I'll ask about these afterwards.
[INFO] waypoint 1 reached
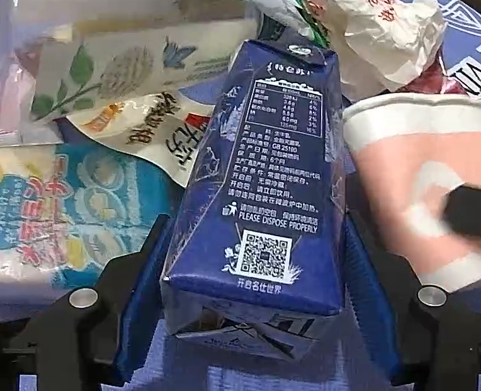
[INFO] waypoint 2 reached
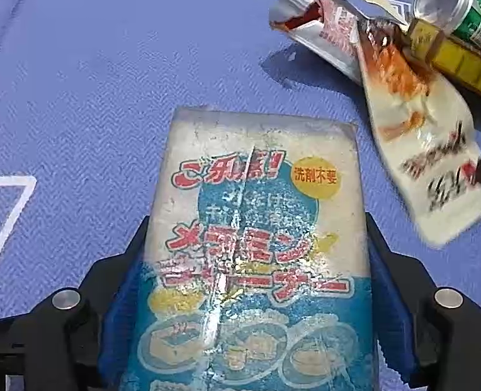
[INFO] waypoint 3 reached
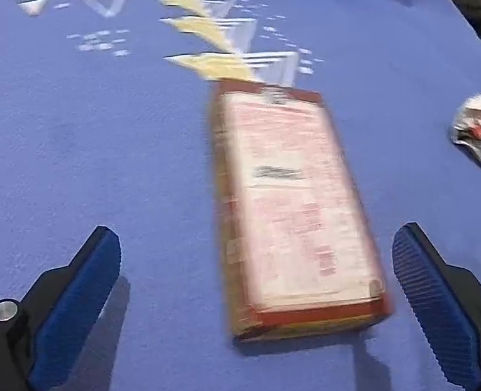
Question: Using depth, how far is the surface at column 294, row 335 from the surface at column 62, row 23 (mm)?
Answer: 231

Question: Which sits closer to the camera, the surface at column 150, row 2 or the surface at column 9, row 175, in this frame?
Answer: surface at column 9, row 175

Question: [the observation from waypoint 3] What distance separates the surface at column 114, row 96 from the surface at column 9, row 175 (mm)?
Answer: 74

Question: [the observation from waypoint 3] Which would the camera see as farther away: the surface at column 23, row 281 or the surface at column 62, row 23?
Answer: surface at column 62, row 23

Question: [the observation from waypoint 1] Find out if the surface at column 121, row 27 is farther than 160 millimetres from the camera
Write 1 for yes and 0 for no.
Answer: 0

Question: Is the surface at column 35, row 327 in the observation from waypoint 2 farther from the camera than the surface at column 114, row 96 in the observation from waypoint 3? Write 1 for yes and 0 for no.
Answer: 0

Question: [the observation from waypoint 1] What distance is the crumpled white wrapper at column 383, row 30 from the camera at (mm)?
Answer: 181

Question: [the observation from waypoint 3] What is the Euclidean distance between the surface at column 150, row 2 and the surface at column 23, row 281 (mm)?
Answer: 222

